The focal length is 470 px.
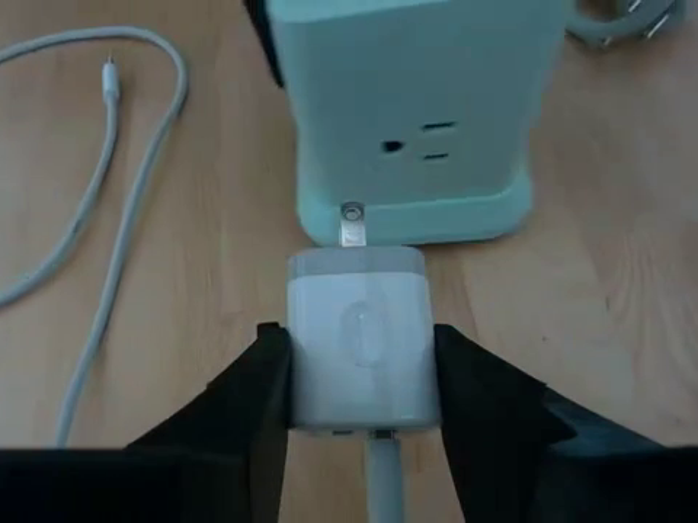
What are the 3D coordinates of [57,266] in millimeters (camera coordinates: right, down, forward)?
(-120, 2, 184)

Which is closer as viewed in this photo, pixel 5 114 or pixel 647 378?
pixel 647 378

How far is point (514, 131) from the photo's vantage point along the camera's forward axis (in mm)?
129

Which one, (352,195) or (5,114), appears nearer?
(352,195)

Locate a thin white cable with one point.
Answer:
[67,243]

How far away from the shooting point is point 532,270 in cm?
16.7

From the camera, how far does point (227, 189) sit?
194 millimetres

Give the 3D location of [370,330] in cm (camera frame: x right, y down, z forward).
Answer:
(0.4, 1.4, 9.8)

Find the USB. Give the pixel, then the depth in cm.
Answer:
(361,342), 9.7 cm

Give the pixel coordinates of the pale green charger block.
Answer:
[415, 118]

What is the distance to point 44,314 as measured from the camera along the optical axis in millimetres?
174

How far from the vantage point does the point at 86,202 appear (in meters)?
0.20

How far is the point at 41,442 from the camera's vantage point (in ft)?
0.50

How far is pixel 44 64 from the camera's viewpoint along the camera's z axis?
0.24 meters

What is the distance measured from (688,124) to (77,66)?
28.3cm

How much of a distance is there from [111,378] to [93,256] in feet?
0.18

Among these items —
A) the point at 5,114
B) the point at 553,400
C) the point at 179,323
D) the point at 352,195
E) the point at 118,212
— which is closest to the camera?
the point at 553,400

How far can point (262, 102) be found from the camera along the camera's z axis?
8.47 inches

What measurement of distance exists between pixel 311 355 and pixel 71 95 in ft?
0.71
